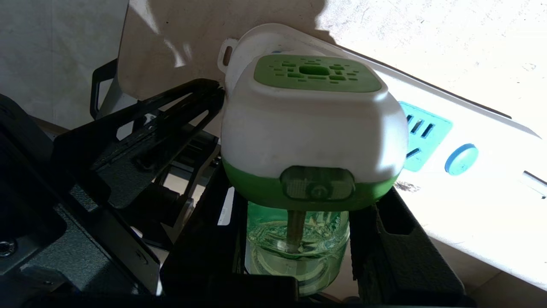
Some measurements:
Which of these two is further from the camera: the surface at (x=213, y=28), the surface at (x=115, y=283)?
The surface at (x=213, y=28).
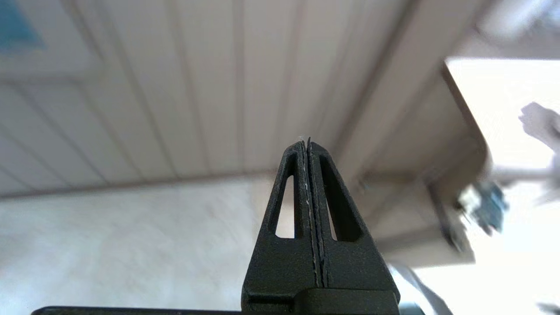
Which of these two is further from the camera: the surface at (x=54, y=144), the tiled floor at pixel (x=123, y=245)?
The tiled floor at pixel (x=123, y=245).
